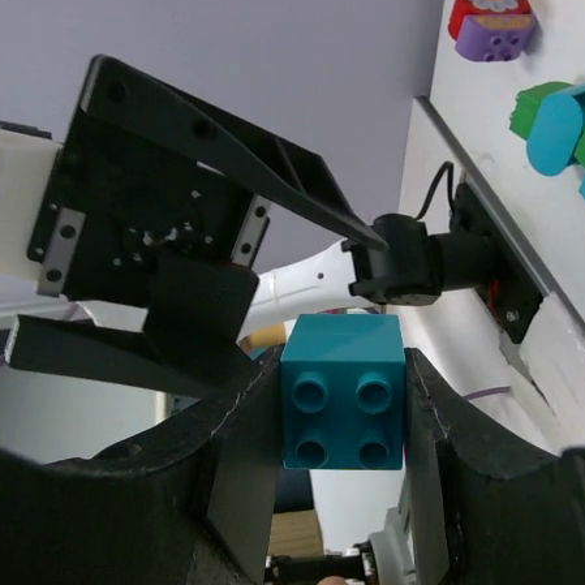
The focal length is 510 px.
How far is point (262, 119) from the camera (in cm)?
70.4
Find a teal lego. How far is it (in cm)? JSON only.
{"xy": [344, 361], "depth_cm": 13.2}
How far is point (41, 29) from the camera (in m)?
0.575
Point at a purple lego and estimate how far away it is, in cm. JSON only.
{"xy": [489, 38], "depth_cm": 41.8}
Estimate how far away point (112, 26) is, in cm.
58.8
